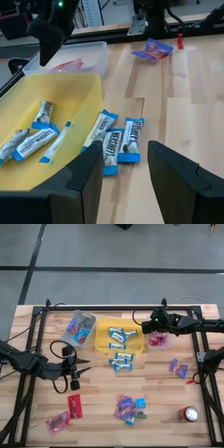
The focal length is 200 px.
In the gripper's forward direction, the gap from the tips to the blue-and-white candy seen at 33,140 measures 22.1 centimeters.
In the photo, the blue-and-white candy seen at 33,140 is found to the left of the gripper.
